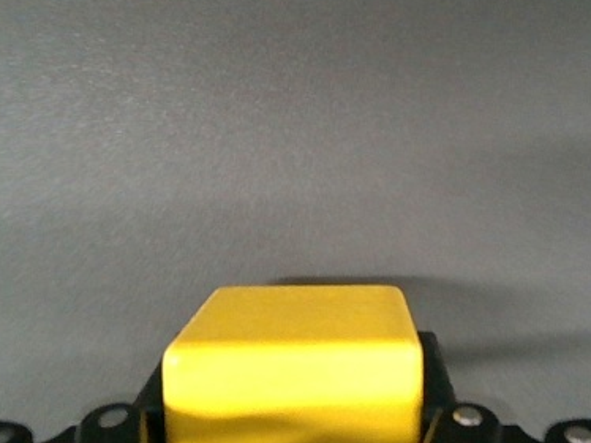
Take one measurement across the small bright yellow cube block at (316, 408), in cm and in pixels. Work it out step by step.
Real size ≈ 4.9 cm
Edges: (165, 408), (422, 408)
Size in the image = 422 - 165 = 257 px
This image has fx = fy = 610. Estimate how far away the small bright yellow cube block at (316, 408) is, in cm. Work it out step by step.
Distance = focal length · real size / size in the image = 610 · 4.9 / 257 = 11.6 cm
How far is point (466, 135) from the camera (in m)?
0.179
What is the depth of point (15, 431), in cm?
11.5
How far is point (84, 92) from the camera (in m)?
0.183
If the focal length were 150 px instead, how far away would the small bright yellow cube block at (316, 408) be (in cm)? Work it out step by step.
Distance = focal length · real size / size in the image = 150 · 4.9 / 257 = 2.9 cm
